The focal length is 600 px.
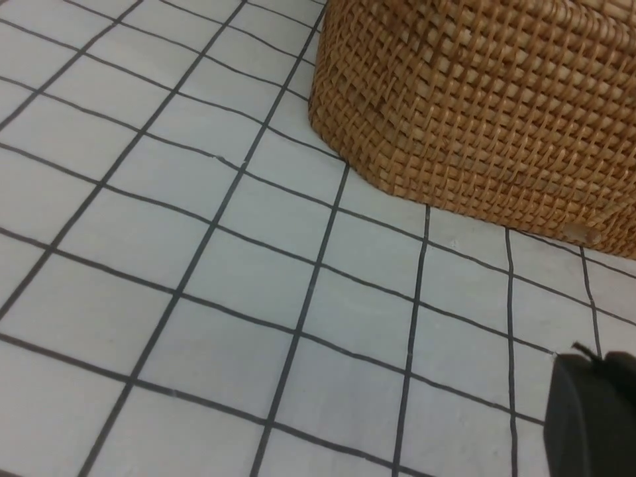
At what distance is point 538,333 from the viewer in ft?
0.896

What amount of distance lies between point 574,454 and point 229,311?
155 millimetres

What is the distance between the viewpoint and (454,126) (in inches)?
10.82

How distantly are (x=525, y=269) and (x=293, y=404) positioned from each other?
152mm

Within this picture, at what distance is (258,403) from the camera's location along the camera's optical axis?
0.209m

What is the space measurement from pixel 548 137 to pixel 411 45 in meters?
0.079

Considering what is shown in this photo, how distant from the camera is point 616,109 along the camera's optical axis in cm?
26.4

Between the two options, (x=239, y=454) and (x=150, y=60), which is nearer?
(x=239, y=454)

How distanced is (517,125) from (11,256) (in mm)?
214

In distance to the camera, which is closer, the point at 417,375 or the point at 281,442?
the point at 281,442

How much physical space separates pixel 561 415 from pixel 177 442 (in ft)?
0.421

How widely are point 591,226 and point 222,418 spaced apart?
8.78 inches

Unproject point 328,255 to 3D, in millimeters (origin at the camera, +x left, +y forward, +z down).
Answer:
(-5, 266, 8)

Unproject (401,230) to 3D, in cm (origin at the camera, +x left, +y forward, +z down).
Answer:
(-4.1, 29.2, -0.4)

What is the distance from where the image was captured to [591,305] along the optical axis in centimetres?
29.8

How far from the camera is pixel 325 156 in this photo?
0.313m

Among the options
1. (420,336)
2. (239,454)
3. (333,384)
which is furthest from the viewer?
(420,336)

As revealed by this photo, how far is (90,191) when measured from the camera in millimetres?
250

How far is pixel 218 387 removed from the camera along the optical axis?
208mm

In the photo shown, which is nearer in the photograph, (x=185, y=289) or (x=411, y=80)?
(x=185, y=289)

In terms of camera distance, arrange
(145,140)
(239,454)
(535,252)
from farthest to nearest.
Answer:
(535,252) → (145,140) → (239,454)

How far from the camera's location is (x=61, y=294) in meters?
0.215

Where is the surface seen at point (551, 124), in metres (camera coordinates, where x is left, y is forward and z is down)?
(-0.108, 0.271, -0.053)
